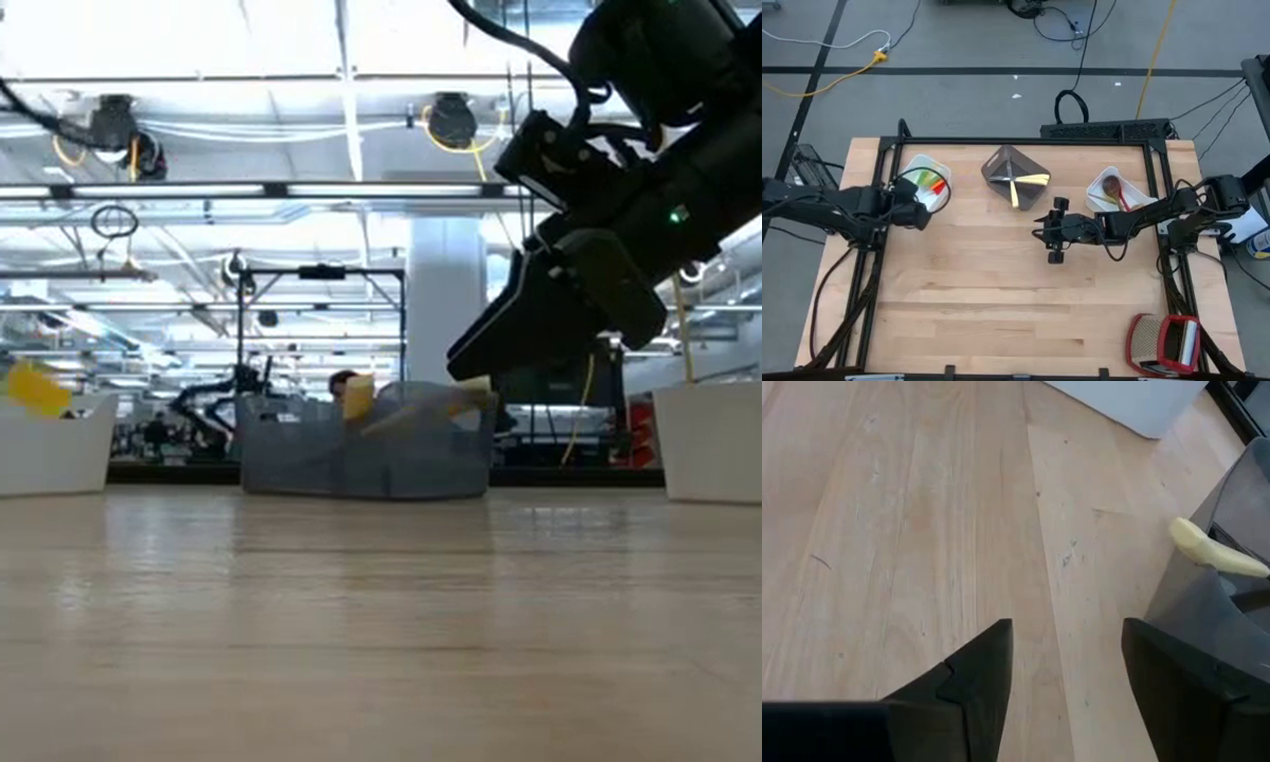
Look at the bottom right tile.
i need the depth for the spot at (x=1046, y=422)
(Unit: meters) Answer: 0.325 meters
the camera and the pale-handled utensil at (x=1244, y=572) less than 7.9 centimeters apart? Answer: nope
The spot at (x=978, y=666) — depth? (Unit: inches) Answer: 2.8 inches
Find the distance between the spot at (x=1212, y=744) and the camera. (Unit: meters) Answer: 0.060 meters
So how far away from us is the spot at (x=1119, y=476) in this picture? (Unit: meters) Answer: 0.309 meters
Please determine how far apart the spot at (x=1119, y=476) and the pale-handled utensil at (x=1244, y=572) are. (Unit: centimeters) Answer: 15.0 centimeters
